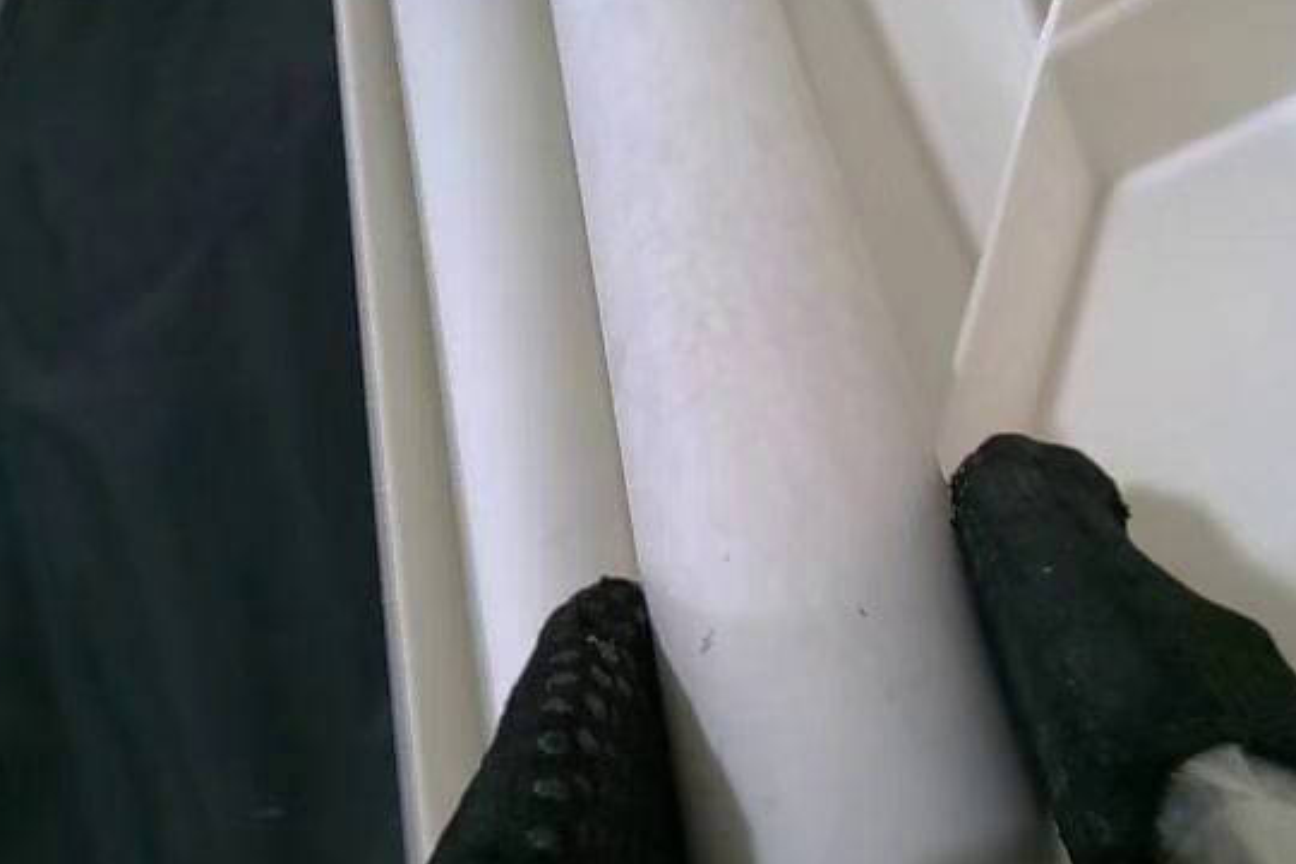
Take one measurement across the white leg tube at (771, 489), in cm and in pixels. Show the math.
Physical size ≈ 3.0 cm
Endpoints: (632, 513), (932, 462)
Size in the image = √((932 - 632)² + (513 - 462)²) = 304 px
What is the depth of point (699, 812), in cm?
8.1
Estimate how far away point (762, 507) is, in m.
0.086
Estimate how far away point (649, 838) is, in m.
0.075
